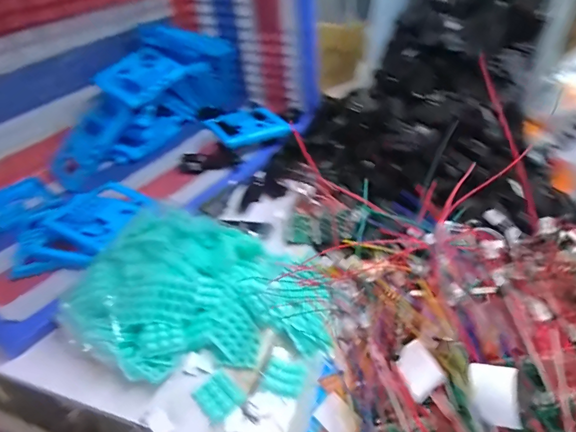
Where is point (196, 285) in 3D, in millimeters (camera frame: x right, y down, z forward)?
(-129, 97, 544)

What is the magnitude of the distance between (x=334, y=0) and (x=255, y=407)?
63.44 inches

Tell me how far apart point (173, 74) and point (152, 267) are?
55.3 centimetres

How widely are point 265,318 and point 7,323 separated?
382 millimetres

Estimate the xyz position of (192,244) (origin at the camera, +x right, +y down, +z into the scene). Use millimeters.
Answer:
(-151, 46, 615)

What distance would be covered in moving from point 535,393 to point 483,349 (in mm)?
31

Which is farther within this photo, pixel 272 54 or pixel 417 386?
pixel 272 54

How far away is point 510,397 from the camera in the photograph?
192 millimetres

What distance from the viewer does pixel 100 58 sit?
3.152ft

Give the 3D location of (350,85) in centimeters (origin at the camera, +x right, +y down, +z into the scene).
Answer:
(18.6, -39.1, 115.7)

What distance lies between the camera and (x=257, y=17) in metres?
0.943

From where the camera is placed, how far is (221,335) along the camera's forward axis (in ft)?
1.691

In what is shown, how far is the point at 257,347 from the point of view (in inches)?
20.71

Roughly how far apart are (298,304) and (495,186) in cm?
46.8

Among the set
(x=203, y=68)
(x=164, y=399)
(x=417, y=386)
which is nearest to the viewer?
(x=417, y=386)

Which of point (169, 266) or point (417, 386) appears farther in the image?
point (169, 266)

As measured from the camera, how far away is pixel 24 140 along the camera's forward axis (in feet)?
2.824

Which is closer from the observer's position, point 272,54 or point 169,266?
point 169,266

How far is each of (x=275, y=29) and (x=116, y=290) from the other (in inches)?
28.80

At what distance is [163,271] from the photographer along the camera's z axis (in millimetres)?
561

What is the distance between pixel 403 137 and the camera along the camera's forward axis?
81.4cm

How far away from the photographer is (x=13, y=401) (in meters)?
0.745

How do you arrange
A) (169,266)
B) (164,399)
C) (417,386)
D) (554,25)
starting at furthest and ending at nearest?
(554,25) → (169,266) → (164,399) → (417,386)
